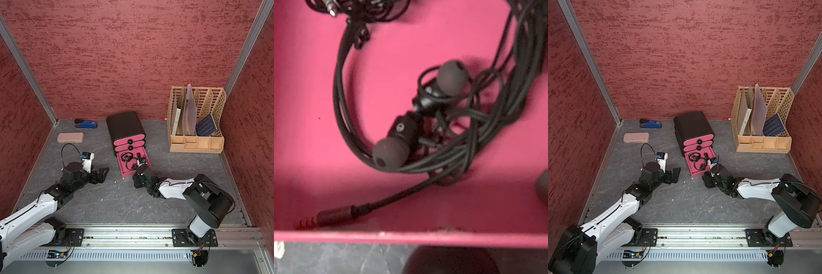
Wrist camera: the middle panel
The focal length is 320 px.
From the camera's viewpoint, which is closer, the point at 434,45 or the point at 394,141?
the point at 394,141

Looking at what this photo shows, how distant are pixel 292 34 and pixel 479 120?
0.097 m

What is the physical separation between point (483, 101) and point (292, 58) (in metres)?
0.089

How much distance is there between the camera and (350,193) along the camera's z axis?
0.131 metres

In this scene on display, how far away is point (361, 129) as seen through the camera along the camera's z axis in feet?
0.450

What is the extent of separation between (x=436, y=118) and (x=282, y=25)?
8.5 centimetres

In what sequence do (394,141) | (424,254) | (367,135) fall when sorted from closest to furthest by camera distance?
(424,254)
(394,141)
(367,135)

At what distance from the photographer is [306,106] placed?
147mm

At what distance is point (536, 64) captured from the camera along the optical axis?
0.109 metres

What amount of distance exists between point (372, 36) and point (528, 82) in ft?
0.238

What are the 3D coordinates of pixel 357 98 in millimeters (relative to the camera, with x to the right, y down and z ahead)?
(-23, -15, 142)

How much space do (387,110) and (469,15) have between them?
1.94 inches

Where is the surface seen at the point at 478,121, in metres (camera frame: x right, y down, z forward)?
(0.023, -0.005, 0.111)

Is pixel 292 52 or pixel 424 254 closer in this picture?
pixel 424 254

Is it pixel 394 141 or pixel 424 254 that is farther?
pixel 394 141

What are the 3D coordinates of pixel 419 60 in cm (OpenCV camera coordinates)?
(0.4, -2.9, 13.7)

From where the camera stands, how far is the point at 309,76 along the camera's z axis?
150 millimetres

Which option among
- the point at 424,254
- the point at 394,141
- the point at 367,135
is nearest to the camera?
the point at 424,254

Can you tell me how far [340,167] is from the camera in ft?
0.446

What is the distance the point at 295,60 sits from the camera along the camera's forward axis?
0.152 metres

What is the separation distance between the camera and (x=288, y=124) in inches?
5.69

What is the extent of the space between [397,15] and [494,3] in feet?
0.131

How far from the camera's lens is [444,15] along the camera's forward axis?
0.455 feet
